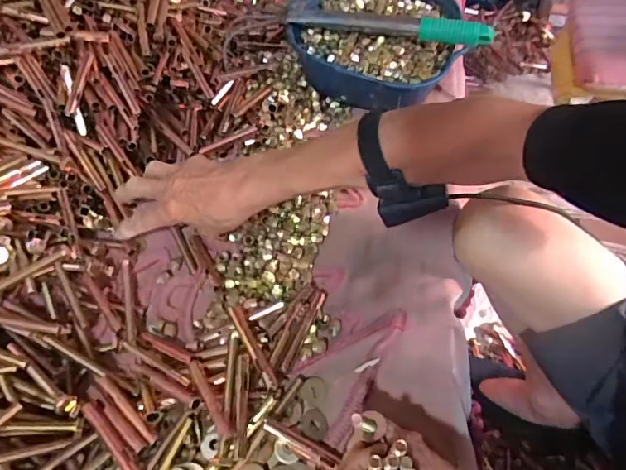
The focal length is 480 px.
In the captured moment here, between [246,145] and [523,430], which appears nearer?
[246,145]

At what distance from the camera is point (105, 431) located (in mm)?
428

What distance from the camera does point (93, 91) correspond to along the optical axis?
0.60 m

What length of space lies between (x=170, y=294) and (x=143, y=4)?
1.342 ft

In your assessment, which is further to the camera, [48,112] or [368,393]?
[48,112]

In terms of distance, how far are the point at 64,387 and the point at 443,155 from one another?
0.40 m

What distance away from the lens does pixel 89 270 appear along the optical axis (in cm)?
53.2

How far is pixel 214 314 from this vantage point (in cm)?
50.1

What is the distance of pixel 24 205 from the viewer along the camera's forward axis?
1.741ft

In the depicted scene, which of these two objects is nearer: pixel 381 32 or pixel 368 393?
pixel 368 393

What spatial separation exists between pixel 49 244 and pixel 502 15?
58.57 inches

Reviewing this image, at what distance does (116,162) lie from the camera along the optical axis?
23.54 inches

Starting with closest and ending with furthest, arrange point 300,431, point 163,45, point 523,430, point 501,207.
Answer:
point 300,431 < point 501,207 < point 163,45 < point 523,430

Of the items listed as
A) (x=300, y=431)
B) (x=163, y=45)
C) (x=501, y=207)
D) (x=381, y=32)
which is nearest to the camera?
(x=300, y=431)

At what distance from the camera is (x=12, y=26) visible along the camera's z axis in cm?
62.4

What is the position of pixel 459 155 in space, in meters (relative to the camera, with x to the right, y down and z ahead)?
(0.121, -0.065, 0.390)

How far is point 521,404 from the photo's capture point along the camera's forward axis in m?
0.73

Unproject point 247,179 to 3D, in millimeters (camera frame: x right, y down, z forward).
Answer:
(-63, -54, 471)

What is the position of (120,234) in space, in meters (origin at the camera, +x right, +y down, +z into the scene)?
(-0.208, -0.001, 0.537)

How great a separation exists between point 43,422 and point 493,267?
42.7cm

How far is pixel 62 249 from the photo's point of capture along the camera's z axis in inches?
21.11

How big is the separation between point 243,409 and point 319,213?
0.745ft

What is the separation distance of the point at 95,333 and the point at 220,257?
0.15 metres
